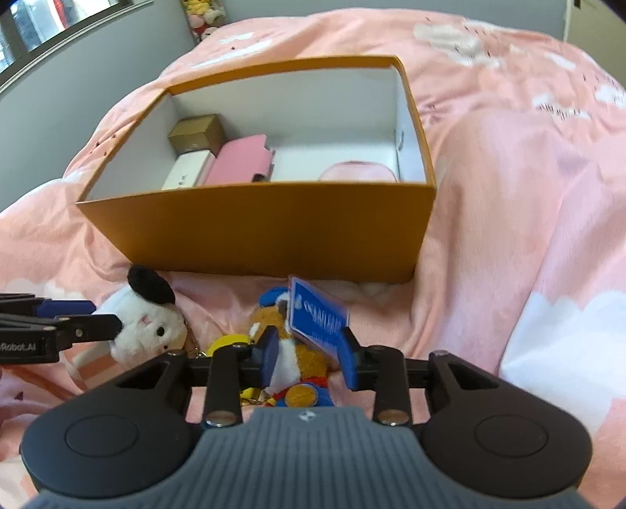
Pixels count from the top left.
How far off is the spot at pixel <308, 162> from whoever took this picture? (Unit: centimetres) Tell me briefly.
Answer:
That's 34 centimetres.
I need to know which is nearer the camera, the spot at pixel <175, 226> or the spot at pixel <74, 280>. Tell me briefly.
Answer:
Pretty sure it's the spot at pixel <175, 226>.
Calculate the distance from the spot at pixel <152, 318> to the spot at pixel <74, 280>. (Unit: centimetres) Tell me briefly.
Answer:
~16 centimetres
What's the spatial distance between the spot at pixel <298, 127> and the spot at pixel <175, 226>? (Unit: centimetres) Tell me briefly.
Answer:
Roughly 22 centimetres.
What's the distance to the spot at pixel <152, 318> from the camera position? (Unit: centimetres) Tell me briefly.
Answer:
It's about 19 centimetres away.
